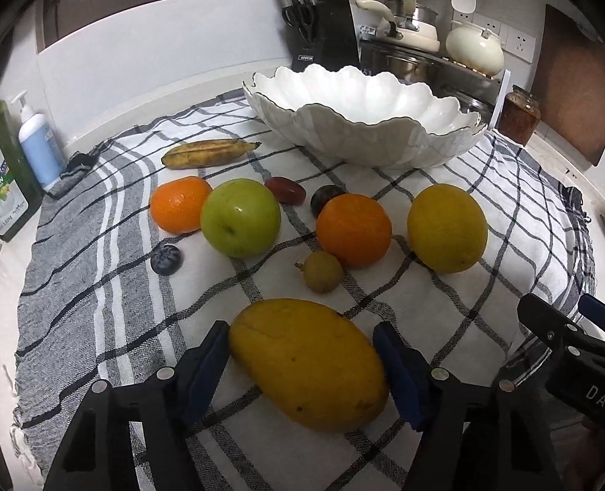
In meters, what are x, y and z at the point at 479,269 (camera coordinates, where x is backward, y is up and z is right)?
(-0.153, -0.016, 0.134)

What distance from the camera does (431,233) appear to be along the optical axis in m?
0.13

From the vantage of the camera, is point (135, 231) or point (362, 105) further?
point (362, 105)

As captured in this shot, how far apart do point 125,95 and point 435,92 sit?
73.8 centimetres

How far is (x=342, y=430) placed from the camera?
7.5cm

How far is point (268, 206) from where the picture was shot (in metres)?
0.14

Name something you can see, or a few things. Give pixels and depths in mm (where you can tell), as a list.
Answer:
- lemon (447, 227): 122 mm
- blueberry (167, 260): 143 mm
- jar (519, 114)
- green apple (241, 217): 129 mm
- checked cloth (103, 237): 169 mm
- yellow mango (309, 364): 82 mm

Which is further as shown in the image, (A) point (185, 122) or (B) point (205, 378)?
(A) point (185, 122)

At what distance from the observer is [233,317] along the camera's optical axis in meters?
0.13

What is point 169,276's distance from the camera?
145 millimetres

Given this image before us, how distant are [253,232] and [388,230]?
0.254 feet

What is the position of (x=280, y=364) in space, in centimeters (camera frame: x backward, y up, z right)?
(-8.5, -4.4, -0.8)

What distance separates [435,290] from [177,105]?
1.636ft

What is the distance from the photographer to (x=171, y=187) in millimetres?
149

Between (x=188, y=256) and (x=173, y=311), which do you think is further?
(x=188, y=256)

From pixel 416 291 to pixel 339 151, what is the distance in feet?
0.42

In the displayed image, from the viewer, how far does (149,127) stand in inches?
12.94

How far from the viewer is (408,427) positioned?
89mm
